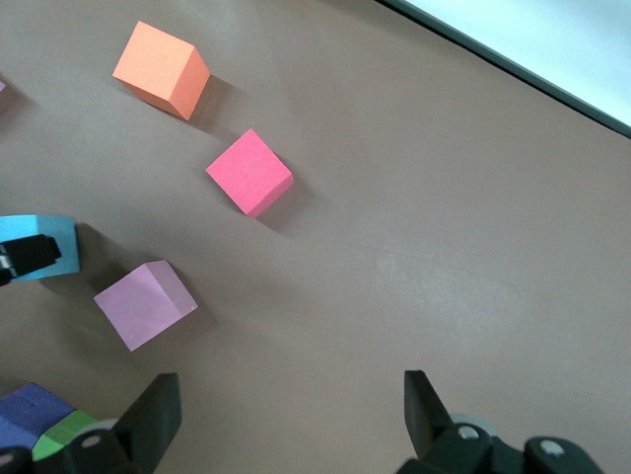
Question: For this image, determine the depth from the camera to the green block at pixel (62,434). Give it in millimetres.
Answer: 373 millimetres

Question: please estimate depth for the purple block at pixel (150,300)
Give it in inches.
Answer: 14.3 inches

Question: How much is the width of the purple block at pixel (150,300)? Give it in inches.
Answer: 2.9 inches

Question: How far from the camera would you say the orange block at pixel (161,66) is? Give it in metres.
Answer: 0.363 metres

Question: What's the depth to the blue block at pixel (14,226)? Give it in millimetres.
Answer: 356 millimetres

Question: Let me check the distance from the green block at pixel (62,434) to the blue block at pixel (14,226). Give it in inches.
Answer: 8.2 inches

